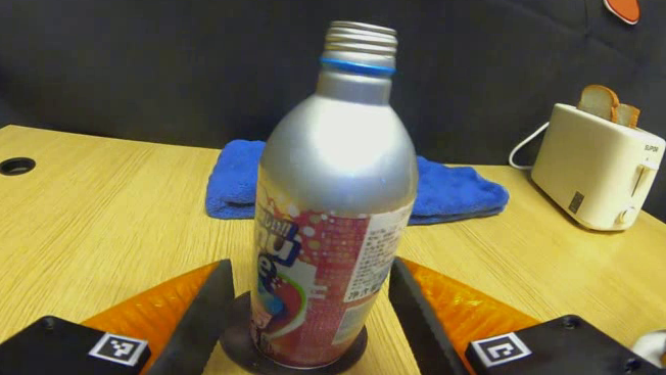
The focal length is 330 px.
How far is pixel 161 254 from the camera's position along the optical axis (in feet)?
0.693

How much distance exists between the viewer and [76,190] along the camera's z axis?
24.2 centimetres

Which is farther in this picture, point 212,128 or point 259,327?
point 212,128

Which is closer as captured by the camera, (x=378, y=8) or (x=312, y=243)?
(x=312, y=243)

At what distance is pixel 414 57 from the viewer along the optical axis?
37.9 centimetres

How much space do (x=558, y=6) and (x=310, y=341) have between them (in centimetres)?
59.4

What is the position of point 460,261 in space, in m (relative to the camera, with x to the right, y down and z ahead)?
(0.111, 0.077, 0.268)

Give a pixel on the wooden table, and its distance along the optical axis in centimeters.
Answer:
[61,226], 19.7 centimeters

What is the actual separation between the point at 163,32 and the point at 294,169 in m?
0.340

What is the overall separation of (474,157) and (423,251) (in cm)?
30.6

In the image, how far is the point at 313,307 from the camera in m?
0.119

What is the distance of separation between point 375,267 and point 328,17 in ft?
1.102

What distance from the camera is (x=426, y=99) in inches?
16.59

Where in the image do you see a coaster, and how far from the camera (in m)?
[294,367], 0.148 m

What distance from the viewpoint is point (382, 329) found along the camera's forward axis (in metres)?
0.194

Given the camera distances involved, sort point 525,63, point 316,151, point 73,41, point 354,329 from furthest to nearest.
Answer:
point 525,63
point 73,41
point 354,329
point 316,151

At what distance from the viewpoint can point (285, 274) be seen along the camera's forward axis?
11.4cm

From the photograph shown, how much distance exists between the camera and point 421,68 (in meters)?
0.391

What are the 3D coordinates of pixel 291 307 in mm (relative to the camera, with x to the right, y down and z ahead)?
(-15, 55, 122)
